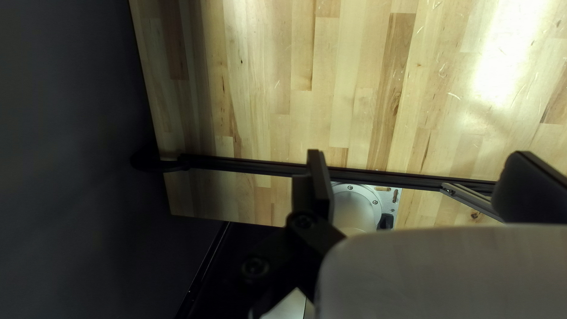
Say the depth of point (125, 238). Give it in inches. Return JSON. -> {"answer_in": 23.3}
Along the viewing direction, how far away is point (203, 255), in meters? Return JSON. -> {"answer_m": 0.941}
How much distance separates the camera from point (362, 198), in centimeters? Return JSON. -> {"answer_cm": 54.6}
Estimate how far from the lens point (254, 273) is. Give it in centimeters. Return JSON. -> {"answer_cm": 9.0}
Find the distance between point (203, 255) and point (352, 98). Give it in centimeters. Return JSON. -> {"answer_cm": 67.5}
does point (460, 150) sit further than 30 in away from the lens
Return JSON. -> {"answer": false}
